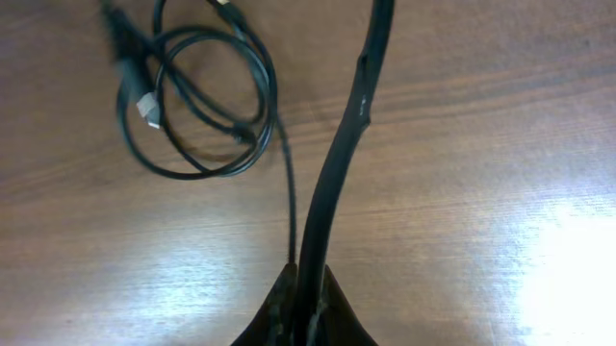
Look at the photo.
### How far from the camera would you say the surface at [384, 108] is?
258 mm

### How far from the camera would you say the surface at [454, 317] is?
280 mm

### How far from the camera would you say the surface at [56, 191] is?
384 mm

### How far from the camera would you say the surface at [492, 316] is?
271 mm

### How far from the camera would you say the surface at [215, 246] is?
335 mm

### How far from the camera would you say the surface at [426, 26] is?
237 mm

